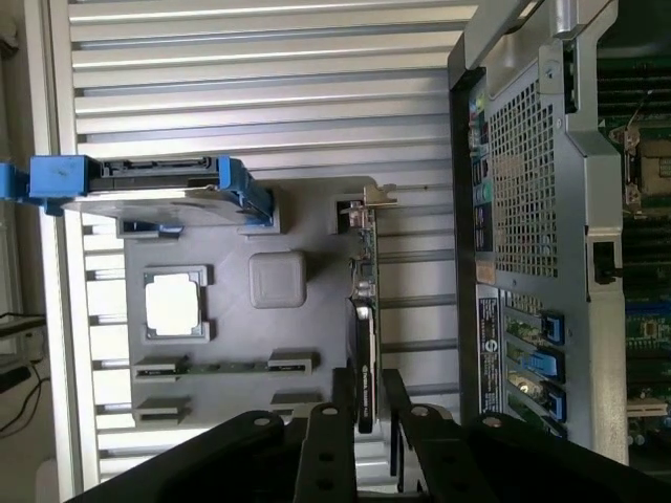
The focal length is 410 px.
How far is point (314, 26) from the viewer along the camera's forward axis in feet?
1.171

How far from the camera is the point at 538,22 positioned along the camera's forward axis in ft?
0.786

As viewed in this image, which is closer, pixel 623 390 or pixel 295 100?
pixel 623 390

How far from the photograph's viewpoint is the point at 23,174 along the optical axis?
0.198 meters

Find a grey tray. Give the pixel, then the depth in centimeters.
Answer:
(240,336), 35.5 centimeters

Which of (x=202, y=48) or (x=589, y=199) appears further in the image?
(x=202, y=48)

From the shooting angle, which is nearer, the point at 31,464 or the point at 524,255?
the point at 524,255

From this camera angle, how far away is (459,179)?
0.342 m

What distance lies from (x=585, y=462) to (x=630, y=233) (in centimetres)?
32.4

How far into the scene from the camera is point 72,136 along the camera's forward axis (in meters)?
0.361

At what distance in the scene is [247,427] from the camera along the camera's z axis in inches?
3.88

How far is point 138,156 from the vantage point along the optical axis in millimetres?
362

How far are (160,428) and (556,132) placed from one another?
350 mm

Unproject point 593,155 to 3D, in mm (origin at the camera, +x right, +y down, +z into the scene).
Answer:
(119, -46, 188)

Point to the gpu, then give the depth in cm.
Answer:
(365, 336), 28.1 cm

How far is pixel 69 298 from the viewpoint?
0.365 metres

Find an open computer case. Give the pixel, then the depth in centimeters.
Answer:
[523,210], 25.7 centimeters

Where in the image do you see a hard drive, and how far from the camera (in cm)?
(157, 183), 20.3 cm

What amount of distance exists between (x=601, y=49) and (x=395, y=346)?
0.295 meters

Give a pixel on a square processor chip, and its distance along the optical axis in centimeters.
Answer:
(173,305), 33.9 centimeters

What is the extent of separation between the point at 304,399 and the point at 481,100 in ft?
0.907

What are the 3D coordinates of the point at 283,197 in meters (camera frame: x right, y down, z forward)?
(-0.041, -0.047, 0.332)
